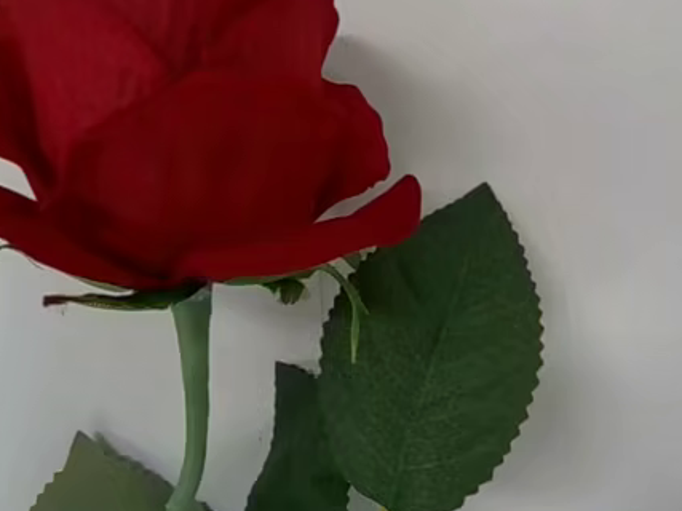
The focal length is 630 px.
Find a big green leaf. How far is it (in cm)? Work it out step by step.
Pixel: (449, 355)
Edges: (374, 256), (494, 467)
Apparent size = sqrt((494 - 374)**2 + (467 - 256)**2) = 243 px
True size ~ 4.9 cm
Depth = focal length * true size / apparent size = 630 * 4.9 / 243 = 12.7 cm
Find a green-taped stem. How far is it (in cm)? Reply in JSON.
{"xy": [194, 318], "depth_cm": 12.4}
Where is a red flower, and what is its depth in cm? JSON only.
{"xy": [150, 85], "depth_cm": 9.3}
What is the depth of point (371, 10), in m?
0.15
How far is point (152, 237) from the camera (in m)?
0.10
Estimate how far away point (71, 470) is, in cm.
18.8
